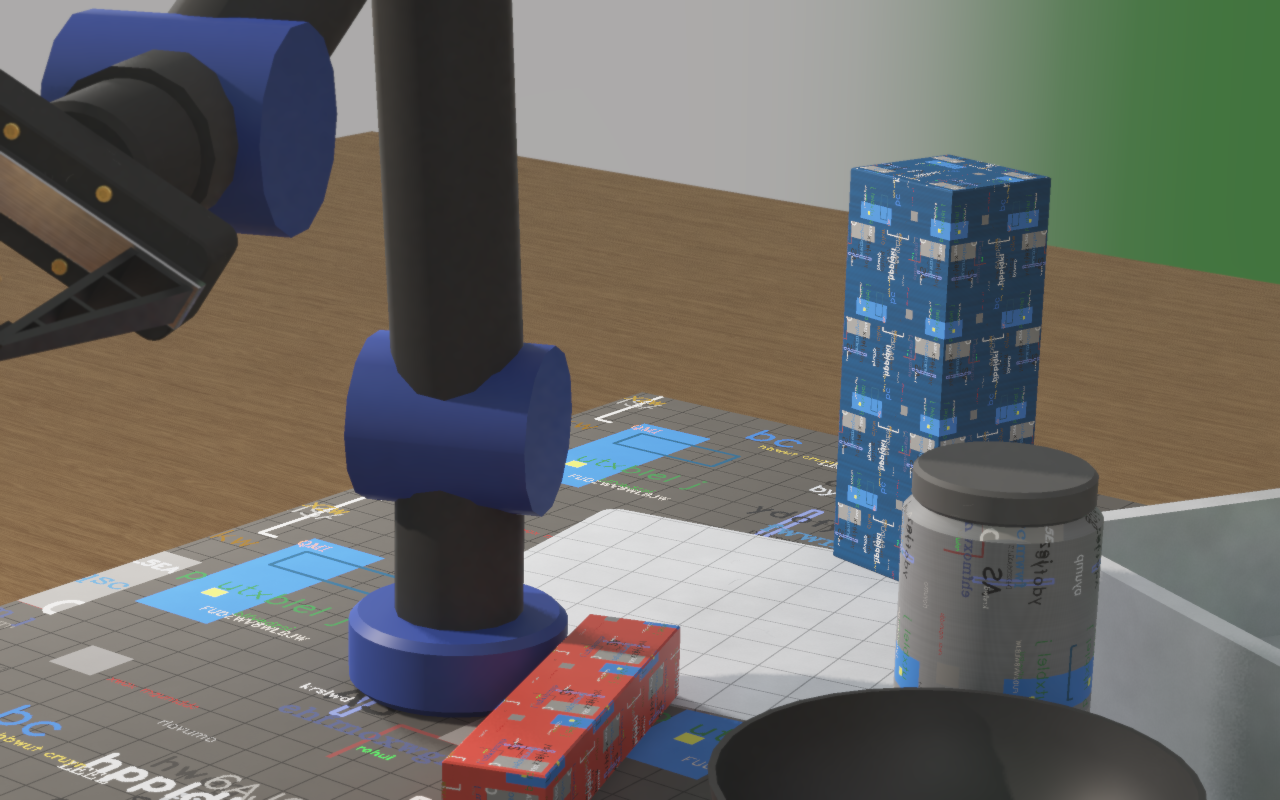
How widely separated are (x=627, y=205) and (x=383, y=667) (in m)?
5.486

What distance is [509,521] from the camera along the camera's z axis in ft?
4.162

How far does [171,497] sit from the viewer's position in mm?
4439

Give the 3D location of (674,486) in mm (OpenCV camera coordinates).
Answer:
(20, 50, 1609)

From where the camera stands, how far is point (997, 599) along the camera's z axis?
1.144 metres

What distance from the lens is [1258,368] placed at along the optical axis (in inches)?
211.95

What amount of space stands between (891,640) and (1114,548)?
12.1cm

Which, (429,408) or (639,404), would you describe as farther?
(639,404)

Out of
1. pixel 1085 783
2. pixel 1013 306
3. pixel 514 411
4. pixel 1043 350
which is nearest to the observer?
pixel 1085 783

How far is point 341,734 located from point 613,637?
12.9 cm

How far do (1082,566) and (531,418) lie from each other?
25.1cm

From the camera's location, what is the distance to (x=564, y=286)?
19.339ft

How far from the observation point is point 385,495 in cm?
126.5

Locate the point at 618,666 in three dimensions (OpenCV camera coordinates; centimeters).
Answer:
(-0.9, 11.7, 123.3)

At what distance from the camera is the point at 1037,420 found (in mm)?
4993

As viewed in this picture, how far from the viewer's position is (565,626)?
50.79 inches

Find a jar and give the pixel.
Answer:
[1000,572]

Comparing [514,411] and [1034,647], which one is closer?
[1034,647]
